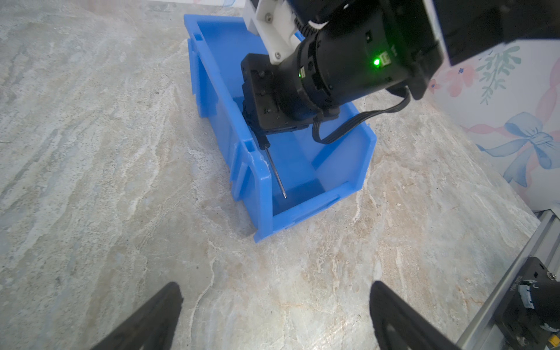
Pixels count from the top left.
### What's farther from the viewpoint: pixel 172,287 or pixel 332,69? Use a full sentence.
Between pixel 172,287 and pixel 332,69, the greater distance from the camera belongs to pixel 332,69.

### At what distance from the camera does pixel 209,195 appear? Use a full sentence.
Seen from the camera, pixel 209,195 lies at a depth of 9.8 in.

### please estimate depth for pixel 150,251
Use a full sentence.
From the viewpoint of this photo, pixel 150,251 is 8.2 in away.

